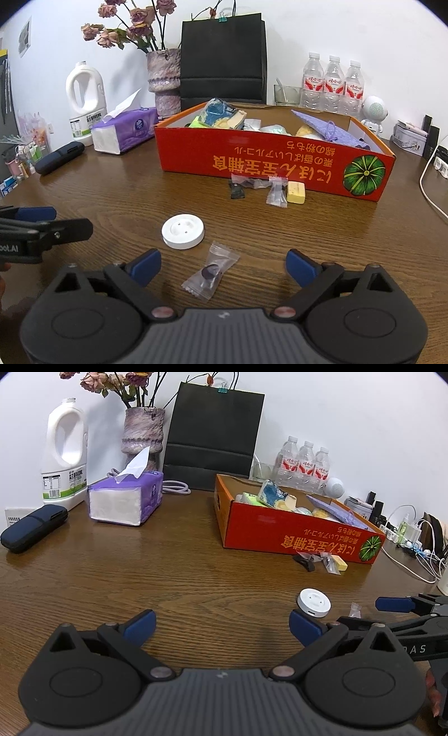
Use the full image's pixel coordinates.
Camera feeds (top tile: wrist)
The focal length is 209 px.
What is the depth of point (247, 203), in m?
0.240
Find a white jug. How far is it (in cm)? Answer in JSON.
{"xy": [85, 101], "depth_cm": 43.5}
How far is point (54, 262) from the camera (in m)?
0.162
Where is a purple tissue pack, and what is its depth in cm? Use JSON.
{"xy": [125, 132], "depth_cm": 37.2}
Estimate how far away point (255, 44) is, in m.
0.437
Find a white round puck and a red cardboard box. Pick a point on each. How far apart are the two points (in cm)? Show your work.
White round puck: at (183, 230), depth ~ 19.2 cm
Red cardboard box: at (269, 165), depth ~ 25.5 cm
Difference in the image plane ~ 11.9 cm
Depth difference = 25.5 - 19.2 = 6.3 cm
Distance = sqrt(difference in the image plane**2 + depth difference**2) = sqrt(11.9**2 + 6.3**2) = 13.5 cm
